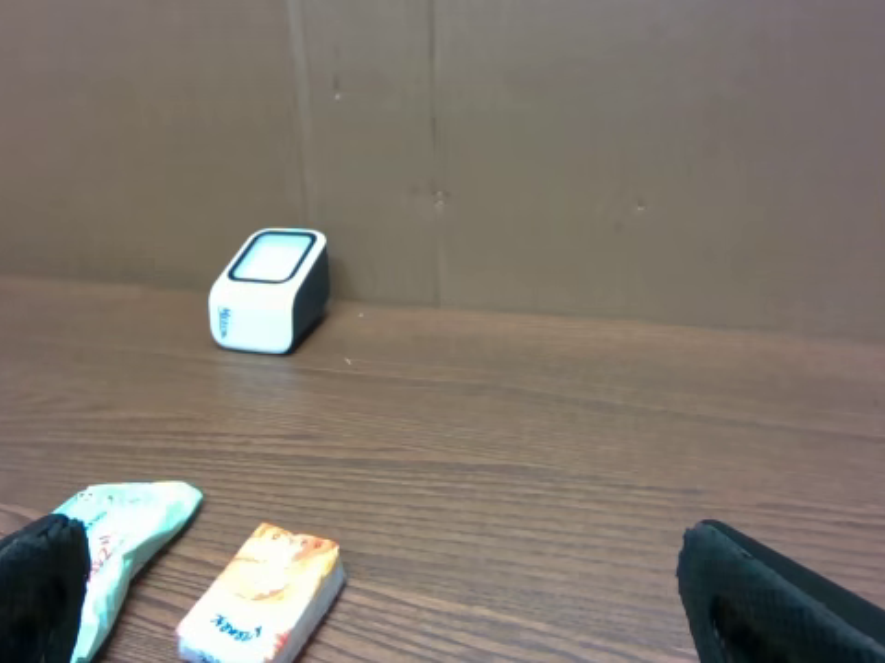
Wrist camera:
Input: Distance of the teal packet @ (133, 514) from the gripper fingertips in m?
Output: 0.297 m
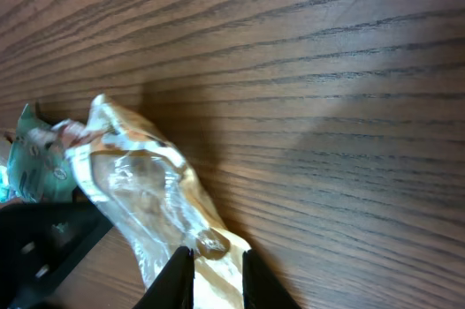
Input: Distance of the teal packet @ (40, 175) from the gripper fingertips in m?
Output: 0.224 m
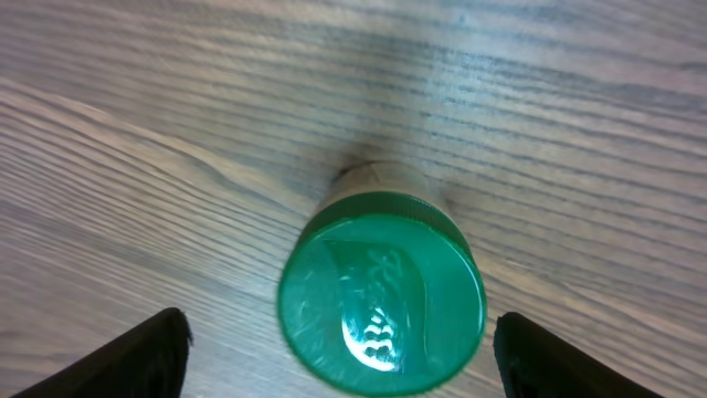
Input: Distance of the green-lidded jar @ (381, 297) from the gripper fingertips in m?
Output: 0.018 m
